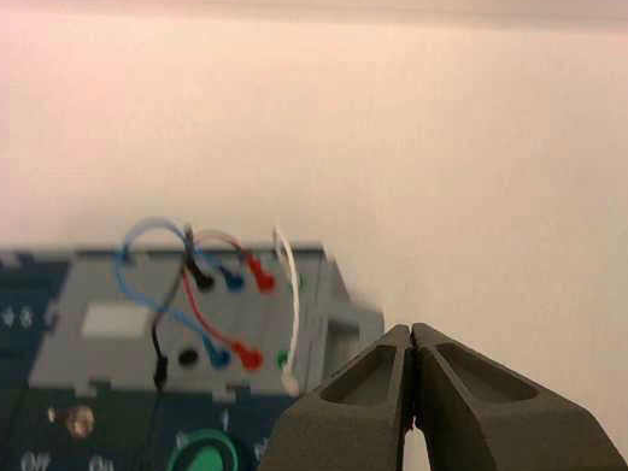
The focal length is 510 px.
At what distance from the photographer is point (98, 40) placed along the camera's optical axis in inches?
28.81

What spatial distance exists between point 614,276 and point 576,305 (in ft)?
0.144

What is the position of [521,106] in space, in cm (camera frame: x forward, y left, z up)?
(52.2, -22.0, 13.7)

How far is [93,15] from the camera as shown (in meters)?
0.766

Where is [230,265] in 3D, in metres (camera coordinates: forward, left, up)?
(0.383, 0.058, -0.022)

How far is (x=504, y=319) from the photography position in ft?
1.342

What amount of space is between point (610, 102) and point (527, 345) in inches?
11.25

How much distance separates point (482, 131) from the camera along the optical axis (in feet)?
1.692

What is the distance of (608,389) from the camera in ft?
1.187

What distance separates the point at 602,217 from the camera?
17.19 inches

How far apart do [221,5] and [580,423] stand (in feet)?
2.375

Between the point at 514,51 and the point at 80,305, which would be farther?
the point at 514,51

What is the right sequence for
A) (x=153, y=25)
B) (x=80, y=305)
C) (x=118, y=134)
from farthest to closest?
(x=153, y=25) > (x=118, y=134) > (x=80, y=305)

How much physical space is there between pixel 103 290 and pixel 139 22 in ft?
1.564

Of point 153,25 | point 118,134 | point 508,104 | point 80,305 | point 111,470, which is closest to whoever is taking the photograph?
point 111,470

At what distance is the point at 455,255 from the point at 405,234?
0.051 metres

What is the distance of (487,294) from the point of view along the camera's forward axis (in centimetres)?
42.4

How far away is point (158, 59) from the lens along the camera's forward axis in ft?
2.244

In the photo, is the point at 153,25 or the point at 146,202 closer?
the point at 146,202

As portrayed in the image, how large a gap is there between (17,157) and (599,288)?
638 mm

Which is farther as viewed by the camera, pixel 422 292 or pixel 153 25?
pixel 153 25

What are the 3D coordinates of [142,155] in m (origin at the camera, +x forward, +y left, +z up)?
(0.598, 0.185, 0.087)

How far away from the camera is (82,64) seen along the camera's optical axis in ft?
2.331
